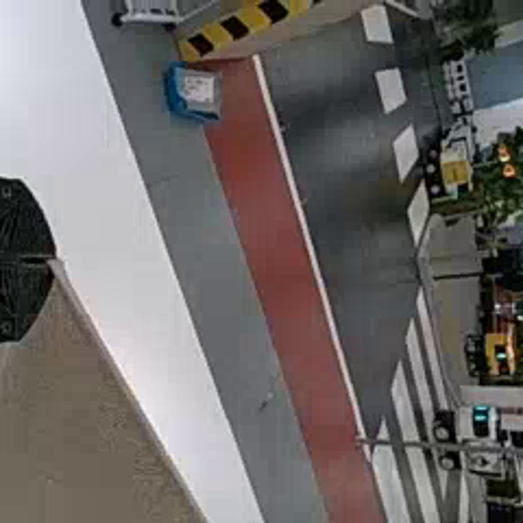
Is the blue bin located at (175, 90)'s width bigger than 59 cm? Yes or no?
no
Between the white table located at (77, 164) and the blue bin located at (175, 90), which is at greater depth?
blue bin
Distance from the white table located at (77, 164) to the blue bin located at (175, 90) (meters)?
1.638
